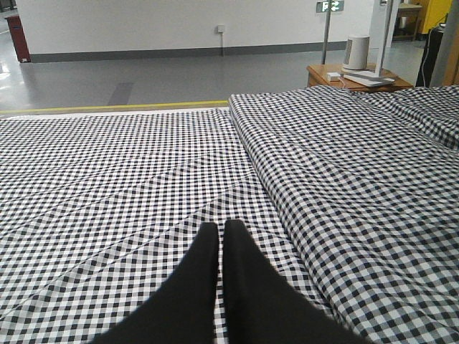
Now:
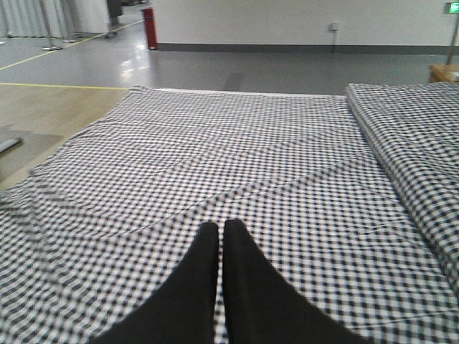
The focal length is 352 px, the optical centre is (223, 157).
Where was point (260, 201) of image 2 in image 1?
[128, 268]
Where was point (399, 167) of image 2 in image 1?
[284, 195]
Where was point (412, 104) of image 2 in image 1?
[293, 114]
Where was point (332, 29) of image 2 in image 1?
[218, 32]
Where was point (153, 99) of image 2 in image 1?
[1, 132]
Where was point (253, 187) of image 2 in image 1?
[120, 247]
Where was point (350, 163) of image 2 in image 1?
[235, 193]
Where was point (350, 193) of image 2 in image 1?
hidden
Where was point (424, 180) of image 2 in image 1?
[309, 213]
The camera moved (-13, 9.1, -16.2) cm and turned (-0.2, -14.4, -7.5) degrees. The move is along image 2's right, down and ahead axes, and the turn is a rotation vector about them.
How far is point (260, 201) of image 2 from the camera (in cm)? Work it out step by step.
In image 1: (128, 268)
Lens distortion: small
Without the rotation = (128, 268) rotated by (0.2, 14.4, 7.5) degrees = (206, 255)
Disparity in x = 206 - 260 = -54 px
Pixels from centre = 206 - 223 = -17 px
Depth = (focal length * move right - pixels from centre * move ahead) / disparity = (352 * (-13) - (-17) * (-16.2)) / (-54) = (-4576 - 275.4) / (-54) = -4851.4 / (-54) = 89.8 cm
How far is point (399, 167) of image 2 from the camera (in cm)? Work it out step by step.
In image 1: (284, 195)
Lens distortion: small
Without the rotation = (284, 195) rotated by (0.2, 14.4, 7.5) degrees = (375, 211)
Disparity in y = 211 - 167 = 44 px
Pixels from centre = 211 - 157 = 54 px
Depth = (focal length * move down - pixels from centre * move ahead) / disparity = (352 * 9.1 - 54 * (-16.2)) / 44 = (3203.2 - (-874.8)) / 44 = 4078 / 44 = 92.7 cm
